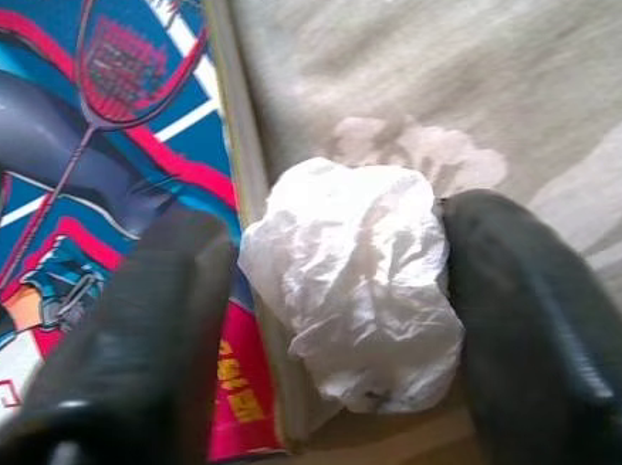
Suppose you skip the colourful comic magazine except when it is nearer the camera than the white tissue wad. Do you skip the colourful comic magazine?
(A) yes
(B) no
A
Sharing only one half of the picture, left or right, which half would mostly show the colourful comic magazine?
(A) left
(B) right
A
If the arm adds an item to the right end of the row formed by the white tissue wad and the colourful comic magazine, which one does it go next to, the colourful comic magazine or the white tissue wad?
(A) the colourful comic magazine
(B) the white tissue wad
B
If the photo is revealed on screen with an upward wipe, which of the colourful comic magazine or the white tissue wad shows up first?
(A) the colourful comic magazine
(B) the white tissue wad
B
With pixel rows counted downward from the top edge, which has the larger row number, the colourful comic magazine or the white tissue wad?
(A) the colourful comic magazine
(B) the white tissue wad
B
